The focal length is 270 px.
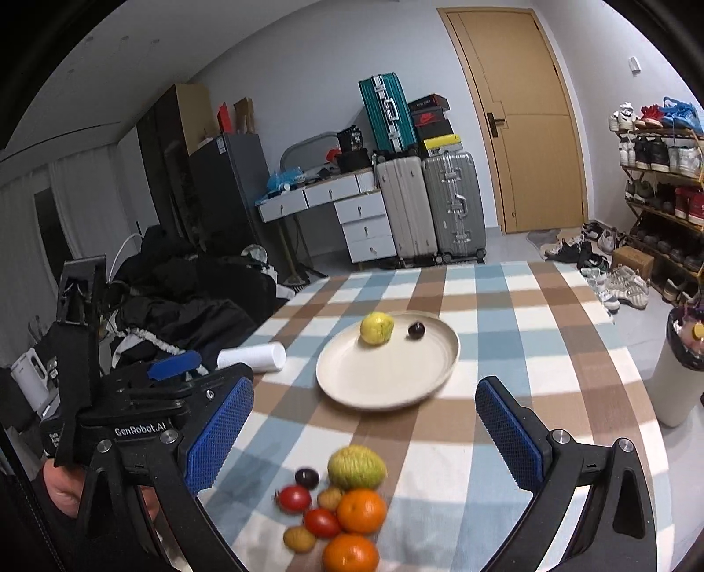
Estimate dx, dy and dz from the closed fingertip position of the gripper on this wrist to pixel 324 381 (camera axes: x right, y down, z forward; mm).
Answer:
(-57, 70, 231)

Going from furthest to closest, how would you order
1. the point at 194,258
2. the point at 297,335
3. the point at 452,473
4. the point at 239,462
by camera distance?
the point at 194,258, the point at 297,335, the point at 239,462, the point at 452,473

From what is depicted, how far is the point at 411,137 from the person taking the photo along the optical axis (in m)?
1.729

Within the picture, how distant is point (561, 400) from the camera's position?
238mm

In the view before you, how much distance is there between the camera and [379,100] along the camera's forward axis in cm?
154.5

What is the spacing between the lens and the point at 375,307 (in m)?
0.561

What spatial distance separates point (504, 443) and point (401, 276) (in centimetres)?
61.2

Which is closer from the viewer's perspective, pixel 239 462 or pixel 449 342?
pixel 239 462

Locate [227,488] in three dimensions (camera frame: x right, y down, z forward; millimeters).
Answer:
(-162, 219, 235)

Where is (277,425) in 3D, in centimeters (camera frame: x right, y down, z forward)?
(-11.6, 16.2, 32.3)

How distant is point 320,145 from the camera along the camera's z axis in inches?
90.18

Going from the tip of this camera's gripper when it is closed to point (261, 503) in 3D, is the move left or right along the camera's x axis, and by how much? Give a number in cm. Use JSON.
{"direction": "left", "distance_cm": 11.2}

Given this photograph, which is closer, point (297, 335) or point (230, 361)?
point (230, 361)

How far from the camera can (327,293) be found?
2.288 feet

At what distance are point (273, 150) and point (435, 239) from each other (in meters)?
1.908

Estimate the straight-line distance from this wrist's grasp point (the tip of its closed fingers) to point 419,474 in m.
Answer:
0.170

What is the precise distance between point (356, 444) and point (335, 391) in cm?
9.3

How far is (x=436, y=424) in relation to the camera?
0.273 metres

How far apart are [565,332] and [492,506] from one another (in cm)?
28.9

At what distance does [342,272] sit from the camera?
2.546 meters

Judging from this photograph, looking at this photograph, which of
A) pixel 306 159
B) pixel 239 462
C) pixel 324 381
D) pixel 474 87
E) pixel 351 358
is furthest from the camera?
pixel 306 159

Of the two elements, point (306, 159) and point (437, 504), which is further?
point (306, 159)

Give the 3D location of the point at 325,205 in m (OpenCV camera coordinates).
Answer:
(-0.393, -1.007, 2.617)

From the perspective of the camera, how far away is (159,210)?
2.354m

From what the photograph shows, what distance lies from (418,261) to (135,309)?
2.051m

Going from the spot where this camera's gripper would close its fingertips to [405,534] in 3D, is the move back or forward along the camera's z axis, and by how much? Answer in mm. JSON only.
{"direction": "forward", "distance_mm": 39}

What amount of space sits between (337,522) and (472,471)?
0.135 m
